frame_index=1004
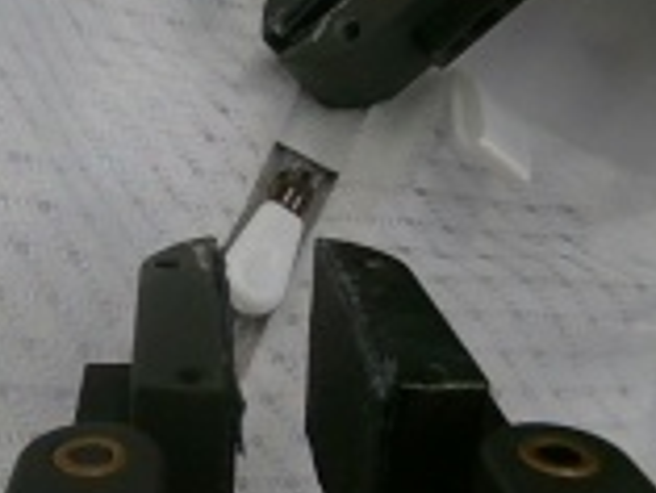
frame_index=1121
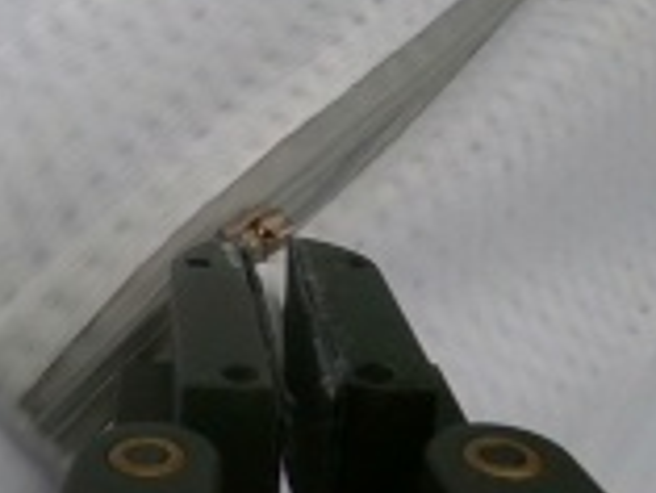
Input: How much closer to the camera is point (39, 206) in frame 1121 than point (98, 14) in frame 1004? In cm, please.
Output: 4.4 centimeters
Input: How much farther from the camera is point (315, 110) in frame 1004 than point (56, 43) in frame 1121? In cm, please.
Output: 4.8 centimeters
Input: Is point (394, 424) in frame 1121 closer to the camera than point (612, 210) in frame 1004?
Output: yes
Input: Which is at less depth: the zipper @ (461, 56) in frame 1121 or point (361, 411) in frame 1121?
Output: point (361, 411) in frame 1121
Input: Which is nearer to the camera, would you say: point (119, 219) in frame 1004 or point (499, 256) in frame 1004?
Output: point (119, 219) in frame 1004
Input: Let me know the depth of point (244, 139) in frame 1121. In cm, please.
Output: 13.2 centimeters
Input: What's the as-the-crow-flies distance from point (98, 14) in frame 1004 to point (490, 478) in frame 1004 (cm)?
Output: 10.7 centimeters
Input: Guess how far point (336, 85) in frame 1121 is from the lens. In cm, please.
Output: 15.0 centimeters
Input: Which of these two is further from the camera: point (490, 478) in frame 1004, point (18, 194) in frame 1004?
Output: point (18, 194) in frame 1004
